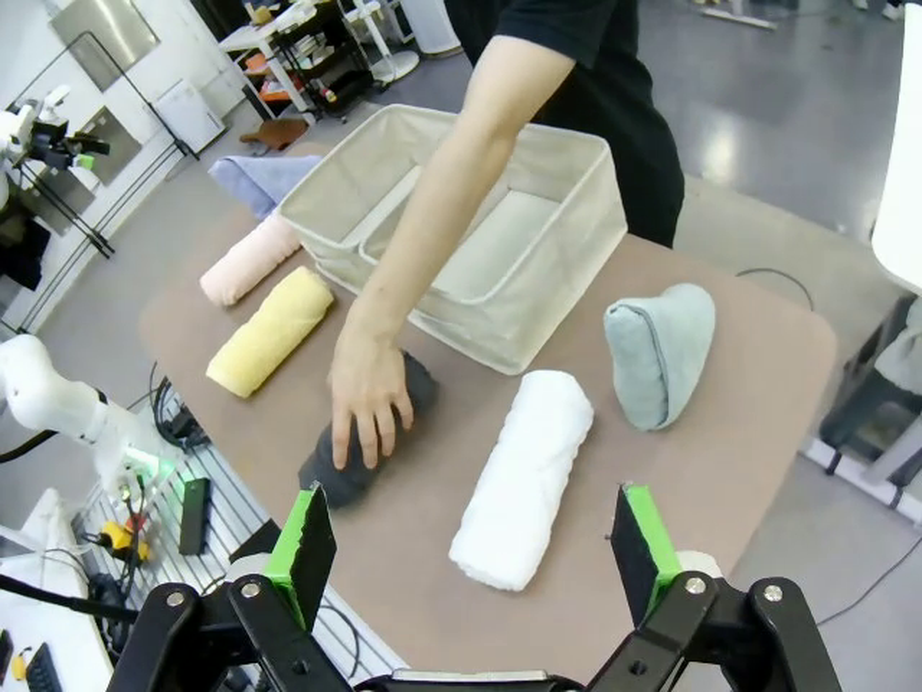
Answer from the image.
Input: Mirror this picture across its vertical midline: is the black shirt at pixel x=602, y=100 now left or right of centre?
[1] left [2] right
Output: [1]
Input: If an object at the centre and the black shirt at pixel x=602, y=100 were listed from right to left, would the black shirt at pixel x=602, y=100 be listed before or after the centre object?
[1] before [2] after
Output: [1]
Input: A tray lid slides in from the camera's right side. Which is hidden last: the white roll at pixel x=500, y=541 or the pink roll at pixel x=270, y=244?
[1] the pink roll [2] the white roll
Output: [1]
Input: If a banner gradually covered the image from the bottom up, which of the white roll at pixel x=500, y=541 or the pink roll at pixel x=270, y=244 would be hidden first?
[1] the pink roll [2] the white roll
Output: [2]
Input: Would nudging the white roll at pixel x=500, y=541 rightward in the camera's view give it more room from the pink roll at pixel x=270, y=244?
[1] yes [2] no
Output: [1]
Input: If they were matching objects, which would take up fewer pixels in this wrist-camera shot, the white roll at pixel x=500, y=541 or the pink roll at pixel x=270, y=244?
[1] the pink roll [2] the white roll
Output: [1]
